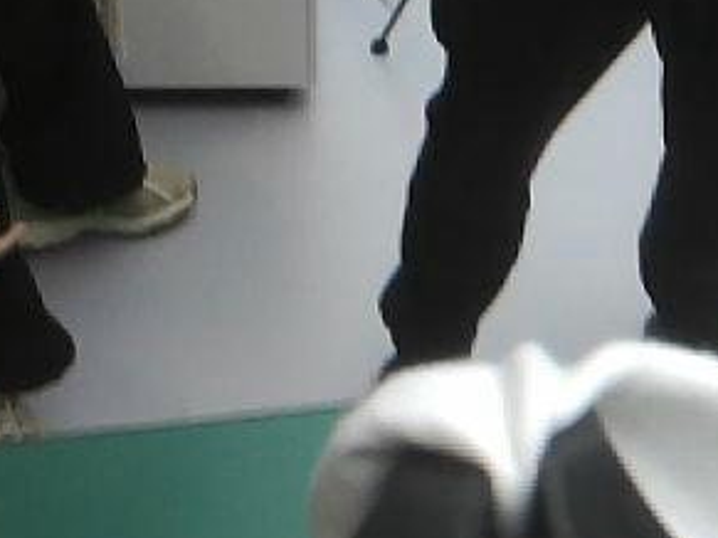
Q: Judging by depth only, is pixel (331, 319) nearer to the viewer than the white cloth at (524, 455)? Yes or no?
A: no
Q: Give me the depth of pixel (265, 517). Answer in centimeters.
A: 61.1 centimeters
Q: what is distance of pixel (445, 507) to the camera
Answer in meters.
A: 0.094 meters
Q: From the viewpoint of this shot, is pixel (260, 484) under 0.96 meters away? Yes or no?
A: yes
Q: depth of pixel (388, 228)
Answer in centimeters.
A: 195.6 centimeters
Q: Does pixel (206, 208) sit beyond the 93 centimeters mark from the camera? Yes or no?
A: yes
